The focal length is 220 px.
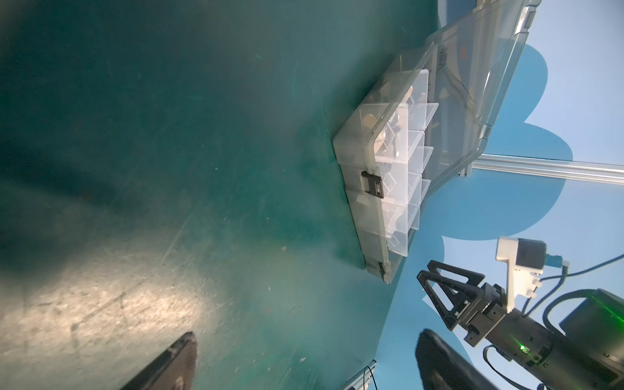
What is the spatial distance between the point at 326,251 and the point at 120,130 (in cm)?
23.1

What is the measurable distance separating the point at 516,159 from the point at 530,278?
522mm

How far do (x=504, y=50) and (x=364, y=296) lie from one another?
0.476 metres

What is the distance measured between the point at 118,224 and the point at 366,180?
0.669 ft

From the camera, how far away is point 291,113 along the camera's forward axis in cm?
18.0

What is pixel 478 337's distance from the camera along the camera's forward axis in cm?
28.7

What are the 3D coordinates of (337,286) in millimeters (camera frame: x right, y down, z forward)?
(43, 123, 337)

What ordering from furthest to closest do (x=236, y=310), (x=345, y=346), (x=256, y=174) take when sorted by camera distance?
(x=345, y=346) → (x=236, y=310) → (x=256, y=174)

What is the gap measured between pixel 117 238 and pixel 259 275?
11.2cm

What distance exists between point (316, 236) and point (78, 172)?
0.200m

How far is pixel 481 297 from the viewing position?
0.299m

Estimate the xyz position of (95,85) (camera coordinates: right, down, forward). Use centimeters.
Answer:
(-9.1, -4.7, 9.3)

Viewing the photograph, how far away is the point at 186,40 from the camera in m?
0.114

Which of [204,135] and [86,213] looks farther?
[204,135]

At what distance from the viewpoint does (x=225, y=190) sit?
15.2 cm

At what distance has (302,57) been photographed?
0.174 metres

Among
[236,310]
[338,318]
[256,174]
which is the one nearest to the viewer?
[256,174]

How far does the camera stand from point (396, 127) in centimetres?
23.3

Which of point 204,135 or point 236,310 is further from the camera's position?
point 236,310

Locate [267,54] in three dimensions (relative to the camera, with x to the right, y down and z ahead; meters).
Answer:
(-0.029, -0.095, 0.150)

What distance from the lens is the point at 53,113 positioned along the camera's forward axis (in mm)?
86

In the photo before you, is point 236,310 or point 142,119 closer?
point 142,119

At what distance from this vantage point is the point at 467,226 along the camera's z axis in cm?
67.4
